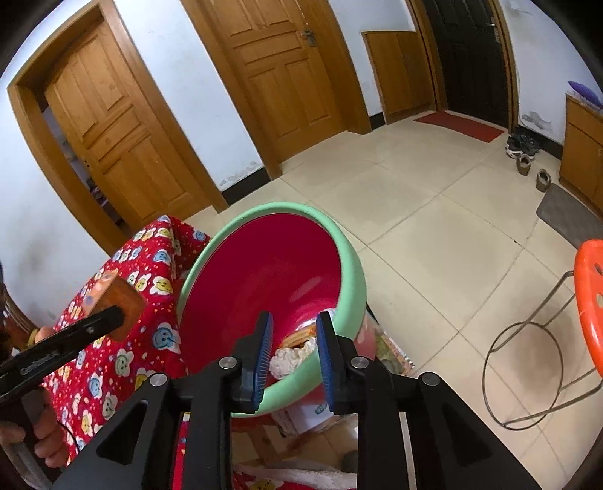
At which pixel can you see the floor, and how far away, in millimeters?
(433, 226), 842 millimeters

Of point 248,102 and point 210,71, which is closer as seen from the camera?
point 210,71

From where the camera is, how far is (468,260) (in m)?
0.681

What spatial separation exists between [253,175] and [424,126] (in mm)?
1463

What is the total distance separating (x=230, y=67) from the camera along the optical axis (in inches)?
40.29

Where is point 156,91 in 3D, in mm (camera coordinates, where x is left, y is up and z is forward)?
(814, 971, 914)

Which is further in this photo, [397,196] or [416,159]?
[416,159]

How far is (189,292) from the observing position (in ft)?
0.977

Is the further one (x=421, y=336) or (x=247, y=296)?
(x=421, y=336)

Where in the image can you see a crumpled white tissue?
(292,356)

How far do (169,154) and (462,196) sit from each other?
1.804 m

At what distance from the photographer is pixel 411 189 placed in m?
1.038

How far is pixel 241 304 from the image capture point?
1.215 ft

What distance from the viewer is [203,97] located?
107.2 cm

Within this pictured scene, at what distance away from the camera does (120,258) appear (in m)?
0.384

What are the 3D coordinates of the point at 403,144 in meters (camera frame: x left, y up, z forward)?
(-0.754, 0.802, 1.383)

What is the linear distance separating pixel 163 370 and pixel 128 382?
5.8 cm

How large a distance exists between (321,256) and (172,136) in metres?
1.355

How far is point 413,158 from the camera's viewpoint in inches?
48.23
